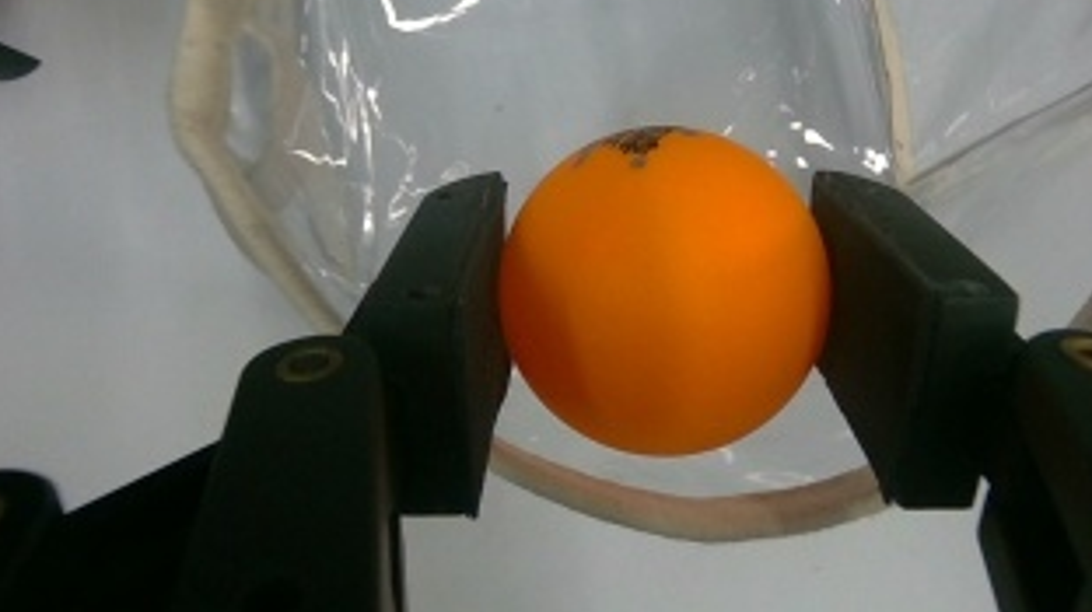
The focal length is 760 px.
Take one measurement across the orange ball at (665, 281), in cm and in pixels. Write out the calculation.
Actual size ≈ 4.2 cm
Edges: (665, 127), (665, 456)
Size in the image = 456 - 127 = 329 px
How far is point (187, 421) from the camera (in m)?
0.295
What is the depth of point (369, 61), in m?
0.311
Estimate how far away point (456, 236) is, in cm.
9.1
